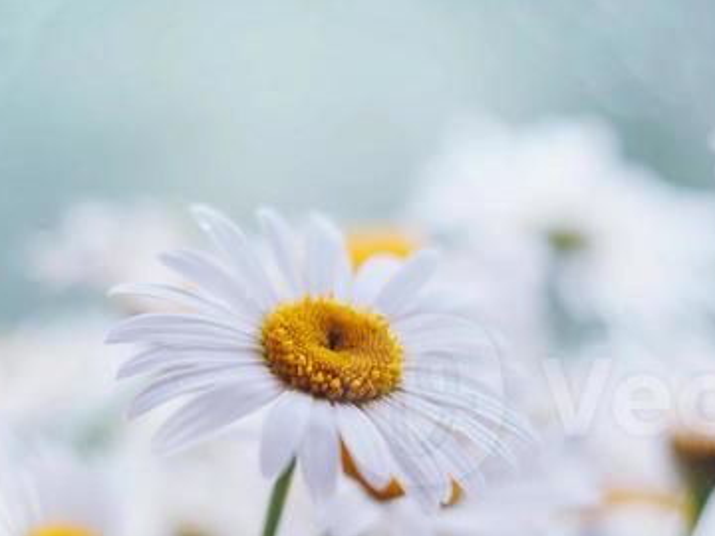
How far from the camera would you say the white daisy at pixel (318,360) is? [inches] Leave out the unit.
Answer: 11.2
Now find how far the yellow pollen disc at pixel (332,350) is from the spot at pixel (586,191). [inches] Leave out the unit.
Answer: 5.2
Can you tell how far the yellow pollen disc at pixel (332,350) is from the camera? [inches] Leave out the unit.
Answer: 11.4
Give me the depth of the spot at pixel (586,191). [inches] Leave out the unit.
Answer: 16.2
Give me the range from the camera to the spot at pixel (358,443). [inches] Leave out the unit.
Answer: 11.0
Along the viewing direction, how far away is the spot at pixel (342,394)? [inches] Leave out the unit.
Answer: 11.2
